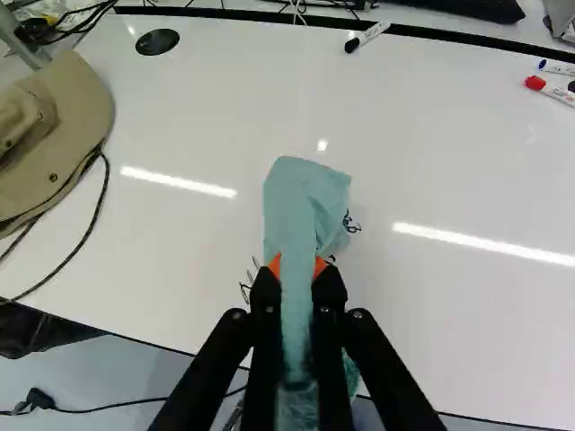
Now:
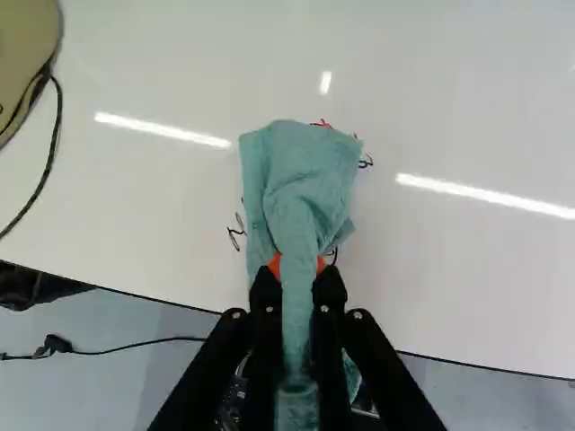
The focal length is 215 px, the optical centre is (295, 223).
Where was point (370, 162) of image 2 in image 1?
[359, 228]
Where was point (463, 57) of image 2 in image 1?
[427, 144]
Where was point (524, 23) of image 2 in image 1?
[476, 115]
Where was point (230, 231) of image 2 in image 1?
[241, 285]
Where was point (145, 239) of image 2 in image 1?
[168, 291]
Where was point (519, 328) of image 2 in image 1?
[502, 375]
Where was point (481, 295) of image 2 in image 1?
[463, 344]
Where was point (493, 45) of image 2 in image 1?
[451, 134]
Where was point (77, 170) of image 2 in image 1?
[116, 230]
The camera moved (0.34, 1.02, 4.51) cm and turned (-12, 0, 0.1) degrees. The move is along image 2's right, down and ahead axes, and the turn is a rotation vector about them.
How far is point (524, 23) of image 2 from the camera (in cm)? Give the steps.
In image 1: (476, 115)
Lens distortion: too large to triangulate
Estimated depth ≈ 24.4 cm
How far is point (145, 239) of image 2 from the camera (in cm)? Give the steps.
In image 1: (168, 291)
Lens distortion: small
Without the rotation = (168, 291) rotated by (12, 0, -0.1) degrees = (173, 244)
Shift in x = 173 − 145 = 28 px
Pixels from centre = 173 − 295 = -122 px
Depth = (focal length × move right − pixels from centre × move ahead) ÷ shift = (215 × 0.34 − (-122) × 4.51) ÷ 28 = (73.1 − (-550.22)) ÷ 28 = 623.32 ÷ 28 = 22.3 cm
